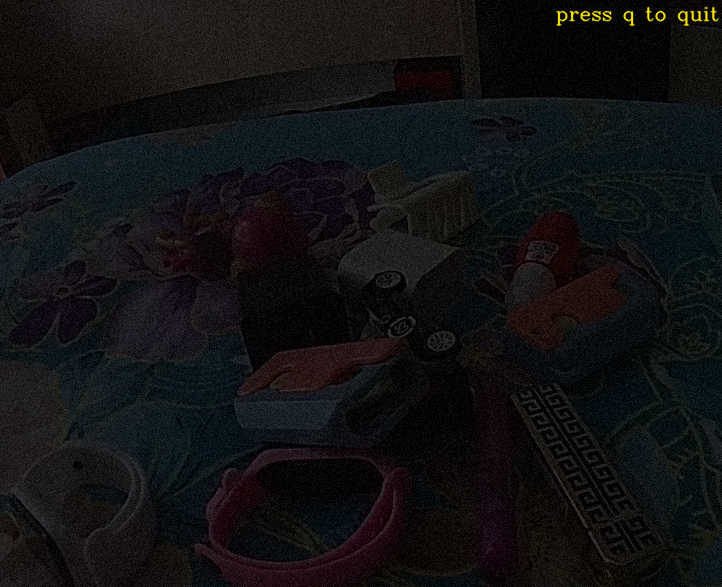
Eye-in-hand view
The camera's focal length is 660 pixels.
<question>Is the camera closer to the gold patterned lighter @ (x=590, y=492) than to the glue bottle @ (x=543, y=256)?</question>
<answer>yes</answer>
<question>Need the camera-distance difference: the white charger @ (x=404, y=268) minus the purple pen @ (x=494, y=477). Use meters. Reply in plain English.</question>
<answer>About 0.093 metres further away.</answer>
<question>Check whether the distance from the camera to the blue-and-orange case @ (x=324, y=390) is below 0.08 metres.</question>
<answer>no</answer>
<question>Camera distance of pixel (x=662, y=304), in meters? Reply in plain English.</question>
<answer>It's 0.283 metres away.</answer>
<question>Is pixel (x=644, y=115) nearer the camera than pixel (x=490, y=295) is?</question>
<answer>no</answer>
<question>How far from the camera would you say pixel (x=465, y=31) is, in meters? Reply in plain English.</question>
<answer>1.019 metres, roughly.</answer>
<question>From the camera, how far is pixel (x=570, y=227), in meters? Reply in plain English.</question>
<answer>About 0.315 metres from the camera.</answer>
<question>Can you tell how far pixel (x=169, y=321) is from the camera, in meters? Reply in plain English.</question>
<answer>Around 0.317 metres.</answer>
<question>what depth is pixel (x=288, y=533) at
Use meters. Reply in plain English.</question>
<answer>Roughly 0.197 metres from the viewpoint.</answer>
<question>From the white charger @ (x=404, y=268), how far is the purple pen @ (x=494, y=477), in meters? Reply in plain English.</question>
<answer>They're about 0.116 metres apart.</answer>
